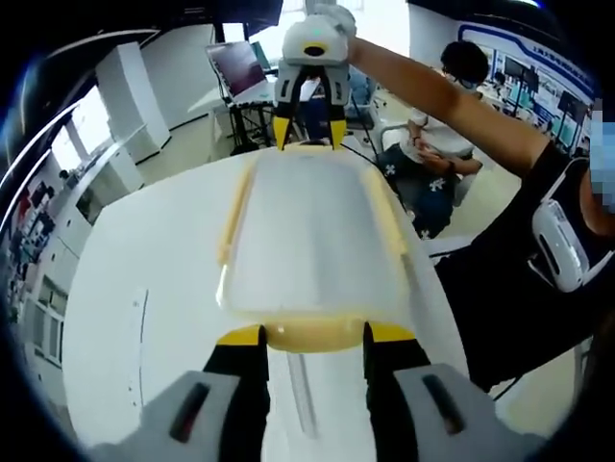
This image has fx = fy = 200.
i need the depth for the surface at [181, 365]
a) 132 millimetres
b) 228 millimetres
b
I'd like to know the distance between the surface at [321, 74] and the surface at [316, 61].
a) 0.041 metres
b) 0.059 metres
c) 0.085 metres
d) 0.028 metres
d
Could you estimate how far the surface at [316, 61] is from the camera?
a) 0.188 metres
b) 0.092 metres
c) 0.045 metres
a
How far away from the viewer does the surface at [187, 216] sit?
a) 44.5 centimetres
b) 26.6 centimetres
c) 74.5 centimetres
a
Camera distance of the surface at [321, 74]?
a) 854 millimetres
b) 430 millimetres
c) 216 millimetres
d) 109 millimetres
c
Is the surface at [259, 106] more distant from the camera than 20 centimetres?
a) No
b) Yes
b
